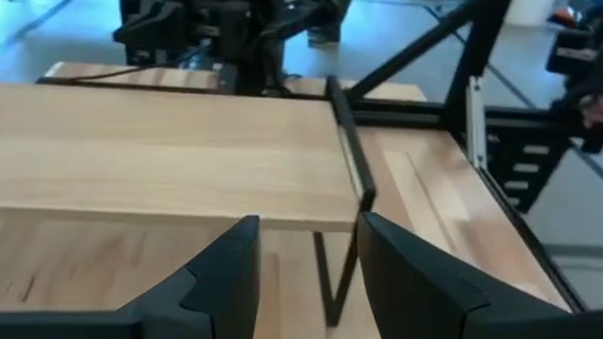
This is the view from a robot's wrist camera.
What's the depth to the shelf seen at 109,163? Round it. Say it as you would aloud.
Thirty-four centimetres.
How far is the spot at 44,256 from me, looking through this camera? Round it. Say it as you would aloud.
Forty-three centimetres.
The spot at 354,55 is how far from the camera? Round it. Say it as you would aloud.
Three hundred nine centimetres.
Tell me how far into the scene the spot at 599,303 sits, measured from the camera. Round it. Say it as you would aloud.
One hundred sixty-two centimetres.
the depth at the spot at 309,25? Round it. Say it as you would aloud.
Seventy-seven centimetres.
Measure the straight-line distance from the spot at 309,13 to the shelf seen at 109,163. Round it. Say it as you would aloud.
Fifty-four centimetres.
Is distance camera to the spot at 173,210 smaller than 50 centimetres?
Yes.
